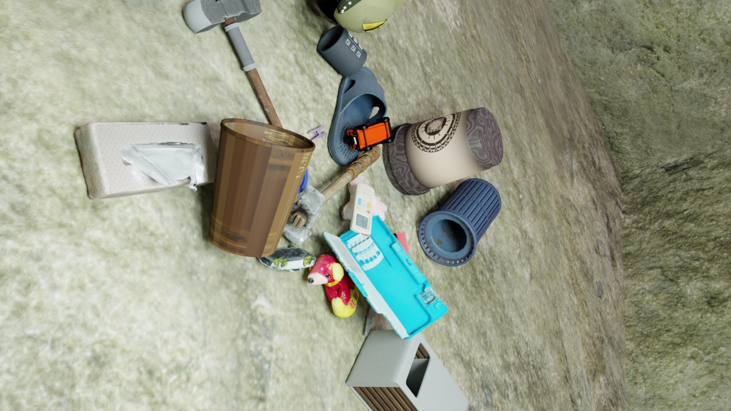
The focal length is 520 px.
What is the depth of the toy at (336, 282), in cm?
93.7
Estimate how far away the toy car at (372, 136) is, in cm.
102.7
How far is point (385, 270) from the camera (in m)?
0.90
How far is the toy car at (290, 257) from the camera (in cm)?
85.8
